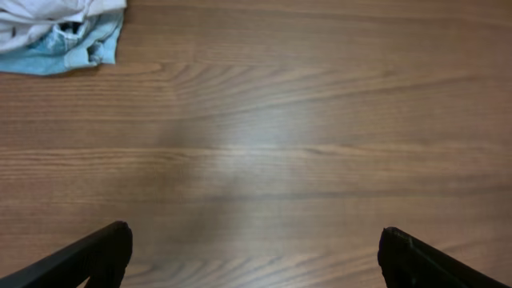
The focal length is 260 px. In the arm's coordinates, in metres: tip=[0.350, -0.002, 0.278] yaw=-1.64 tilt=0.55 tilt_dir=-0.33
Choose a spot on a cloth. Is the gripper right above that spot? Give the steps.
Cloth: at (77, 46)
Where the gripper would land: (225, 180)
Offset right in the image ≈ -0.187 m
Offset up in the image ≈ 0.167 m
Image right, in the arm's axes = (cos(yaw), sin(yaw)) = (cos(-1.64), sin(-1.64)) = (-0.069, -0.998)
Image up, in the arm's axes = (-sin(yaw), cos(yaw)) = (0.998, -0.069)
Move = offset right × image right + offset up × image up = -0.187 × (-0.069, -0.998) + 0.167 × (0.998, -0.069) = (0.180, 0.175) m
Goal = tip + move = (0.350, -0.002) + (0.180, 0.175) = (0.530, 0.173) m
Distance to move = √(0.180² + 0.175²) = 0.251 m
Lined up (within 0.02 m)? 0.251 ≥ 0.02, so no
